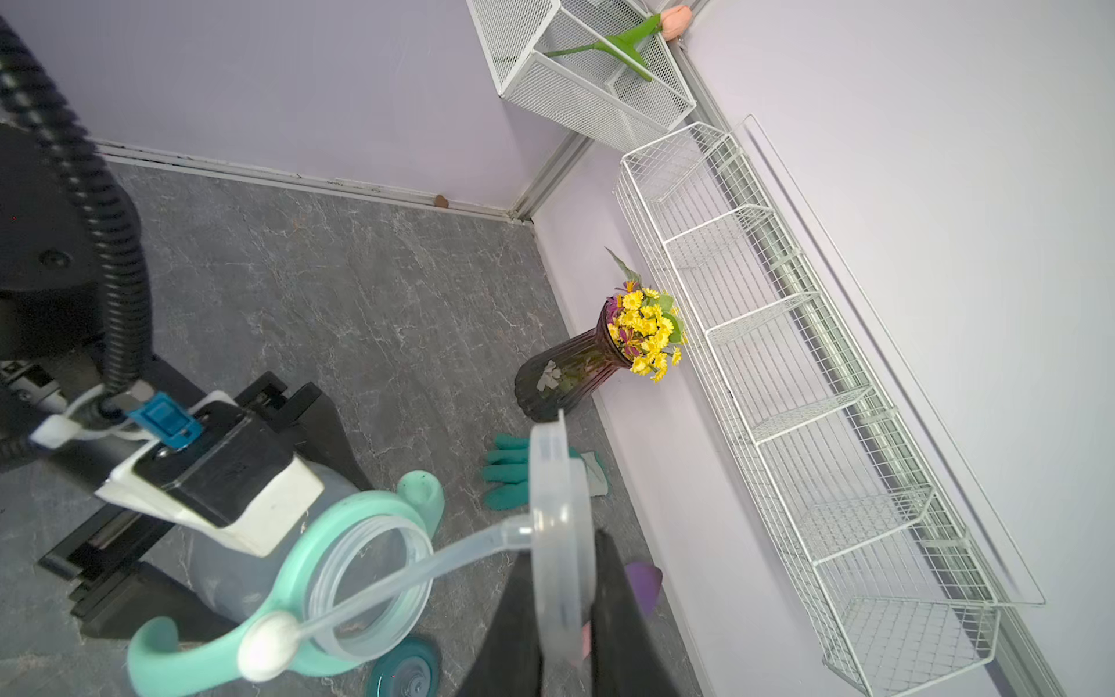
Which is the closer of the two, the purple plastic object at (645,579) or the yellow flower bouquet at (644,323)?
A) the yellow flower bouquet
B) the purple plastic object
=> A) the yellow flower bouquet
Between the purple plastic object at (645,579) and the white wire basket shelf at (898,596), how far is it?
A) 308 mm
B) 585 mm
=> A) 308 mm
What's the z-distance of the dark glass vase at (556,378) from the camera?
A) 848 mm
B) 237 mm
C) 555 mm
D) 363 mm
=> C) 555 mm
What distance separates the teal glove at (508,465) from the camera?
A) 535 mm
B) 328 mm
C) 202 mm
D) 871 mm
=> A) 535 mm
